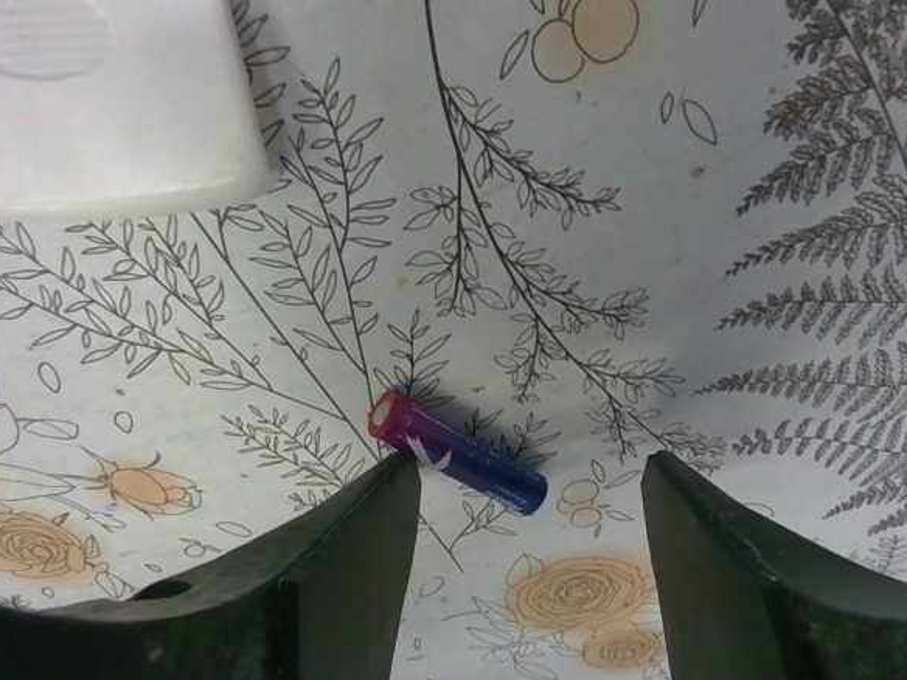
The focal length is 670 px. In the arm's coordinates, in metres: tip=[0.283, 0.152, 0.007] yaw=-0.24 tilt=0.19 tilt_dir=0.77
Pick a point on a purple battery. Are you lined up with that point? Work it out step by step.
Purple battery: at (455, 454)
Spot straight below the gripper: (527, 447)
Offset right in the image: about -0.016 m
Offset up in the image: about 0.006 m
Image right, in the arm's axes = (cos(yaw), sin(yaw)) = (cos(-0.24), sin(-0.24)) = (0.971, -0.238)
Image up, in the arm's axes = (-sin(yaw), cos(yaw)) = (0.238, 0.971)
Move = offset right * image right + offset up * image up = -0.016 * (0.971, -0.238) + 0.006 * (0.238, 0.971) = (-0.014, 0.010) m
Target = tip + move = (0.283, 0.152) + (-0.014, 0.010) = (0.269, 0.162) m
Length of the move = sqrt((-0.014)^2 + 0.010^2) = 0.017 m
Lined up (within 0.02 m)? 0.017 < 0.02, so yes
